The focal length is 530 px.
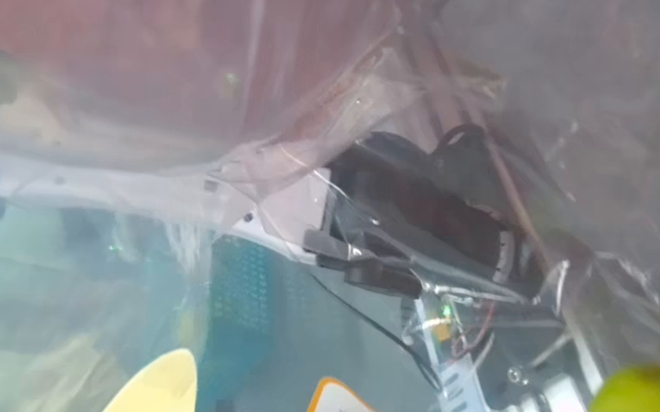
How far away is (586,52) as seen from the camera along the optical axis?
0.363m

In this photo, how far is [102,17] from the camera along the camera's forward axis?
570mm

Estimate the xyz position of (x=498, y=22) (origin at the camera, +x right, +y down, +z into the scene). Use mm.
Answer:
(141, -142, 449)

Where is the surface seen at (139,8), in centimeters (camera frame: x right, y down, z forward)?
(-20.1, -19.3, 56.8)

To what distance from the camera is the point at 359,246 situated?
0.959 ft

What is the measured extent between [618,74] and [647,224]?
0.096 meters

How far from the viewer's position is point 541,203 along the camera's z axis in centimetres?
36.1

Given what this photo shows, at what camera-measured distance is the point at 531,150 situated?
15.06 inches

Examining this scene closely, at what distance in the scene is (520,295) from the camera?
349mm

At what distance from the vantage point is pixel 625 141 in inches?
12.64

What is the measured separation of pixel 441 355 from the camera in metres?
0.398

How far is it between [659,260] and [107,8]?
21.40 inches

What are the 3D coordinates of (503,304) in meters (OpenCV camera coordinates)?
(0.118, 0.063, 0.355)

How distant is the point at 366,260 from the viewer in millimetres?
291
